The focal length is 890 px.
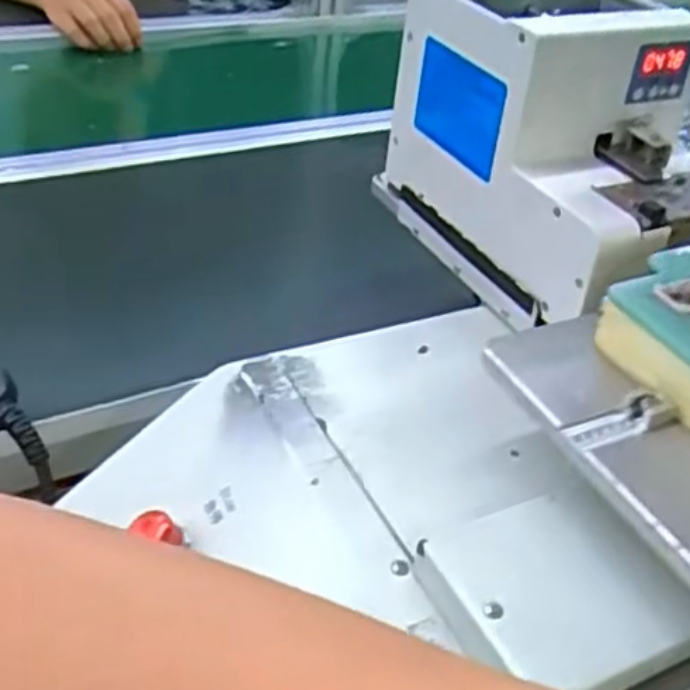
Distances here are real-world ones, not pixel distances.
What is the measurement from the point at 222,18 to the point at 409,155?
711mm

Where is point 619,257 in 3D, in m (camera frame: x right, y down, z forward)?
(0.137, -0.043, 0.437)

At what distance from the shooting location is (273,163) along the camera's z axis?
82.5 cm

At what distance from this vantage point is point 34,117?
1068 millimetres

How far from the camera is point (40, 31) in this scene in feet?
3.313

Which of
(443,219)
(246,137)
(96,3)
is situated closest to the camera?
(443,219)

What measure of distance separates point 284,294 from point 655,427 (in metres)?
0.453

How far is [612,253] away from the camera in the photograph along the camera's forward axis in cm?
43.5

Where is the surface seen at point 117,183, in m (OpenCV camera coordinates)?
(-0.197, -0.140, 0.766)

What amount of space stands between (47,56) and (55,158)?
30.6cm

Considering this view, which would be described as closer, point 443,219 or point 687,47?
point 687,47

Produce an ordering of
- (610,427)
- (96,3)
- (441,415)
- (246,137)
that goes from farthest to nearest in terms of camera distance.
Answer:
(96,3)
(246,137)
(441,415)
(610,427)

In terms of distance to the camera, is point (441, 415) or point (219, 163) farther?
point (219, 163)

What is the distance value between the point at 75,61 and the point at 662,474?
0.899 metres

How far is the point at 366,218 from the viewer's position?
2.513 ft

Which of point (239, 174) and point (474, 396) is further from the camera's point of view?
point (239, 174)

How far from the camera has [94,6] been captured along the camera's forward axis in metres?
1.014

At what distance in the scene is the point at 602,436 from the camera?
358 millimetres

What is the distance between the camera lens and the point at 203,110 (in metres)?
1.161

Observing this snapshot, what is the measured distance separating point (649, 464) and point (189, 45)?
0.904 m

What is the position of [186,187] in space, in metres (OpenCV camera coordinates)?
(-0.139, -0.138, 0.773)

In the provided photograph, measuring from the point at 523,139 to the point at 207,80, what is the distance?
0.739m

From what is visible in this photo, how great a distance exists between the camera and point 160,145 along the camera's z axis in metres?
0.834
